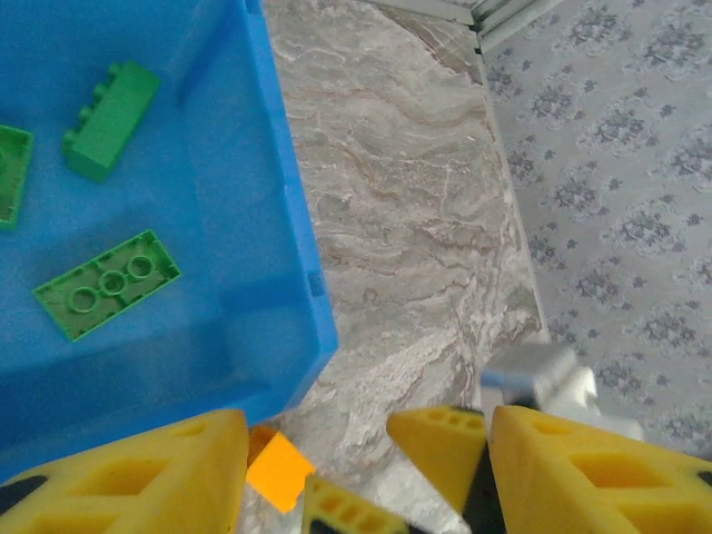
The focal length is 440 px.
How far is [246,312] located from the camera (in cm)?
26.0

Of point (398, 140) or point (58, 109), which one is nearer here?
point (58, 109)

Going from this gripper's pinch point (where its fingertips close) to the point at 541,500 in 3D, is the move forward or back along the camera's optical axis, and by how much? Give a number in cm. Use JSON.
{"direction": "back", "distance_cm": 2.5}

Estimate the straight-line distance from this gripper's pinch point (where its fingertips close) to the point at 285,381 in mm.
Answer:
153

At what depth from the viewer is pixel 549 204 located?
0.548 meters

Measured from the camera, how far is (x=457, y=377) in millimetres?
408

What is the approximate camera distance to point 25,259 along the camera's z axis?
22.6cm

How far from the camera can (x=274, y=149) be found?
211 mm

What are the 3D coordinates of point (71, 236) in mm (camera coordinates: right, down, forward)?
(-161, -17, 240)

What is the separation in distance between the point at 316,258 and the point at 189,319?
0.110m

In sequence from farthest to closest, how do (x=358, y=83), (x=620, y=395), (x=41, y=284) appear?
(x=620, y=395) > (x=358, y=83) > (x=41, y=284)

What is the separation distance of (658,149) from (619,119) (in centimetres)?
5.3

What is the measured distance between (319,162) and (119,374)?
206 millimetres

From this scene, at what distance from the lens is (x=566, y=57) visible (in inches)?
19.68

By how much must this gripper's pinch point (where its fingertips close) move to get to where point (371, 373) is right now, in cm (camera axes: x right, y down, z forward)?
(0.6, 5.0, 25.8)

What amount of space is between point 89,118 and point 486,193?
0.372 meters

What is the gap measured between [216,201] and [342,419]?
0.183 m

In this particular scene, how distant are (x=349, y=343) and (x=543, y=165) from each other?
0.364 m

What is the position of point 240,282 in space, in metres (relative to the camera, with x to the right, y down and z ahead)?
(-0.071, 0.008, 0.258)

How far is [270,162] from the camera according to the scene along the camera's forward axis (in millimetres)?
216

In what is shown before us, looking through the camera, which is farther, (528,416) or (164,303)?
(164,303)

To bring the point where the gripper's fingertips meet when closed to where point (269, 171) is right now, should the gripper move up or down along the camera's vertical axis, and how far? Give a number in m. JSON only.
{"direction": "up", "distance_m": 0.083}

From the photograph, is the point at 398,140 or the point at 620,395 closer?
the point at 398,140

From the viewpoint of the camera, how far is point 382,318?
365 millimetres

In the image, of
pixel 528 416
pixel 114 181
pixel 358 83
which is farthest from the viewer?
pixel 358 83

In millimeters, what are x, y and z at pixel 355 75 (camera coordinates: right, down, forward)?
(-5, -171, 386)

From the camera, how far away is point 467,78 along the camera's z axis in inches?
19.00
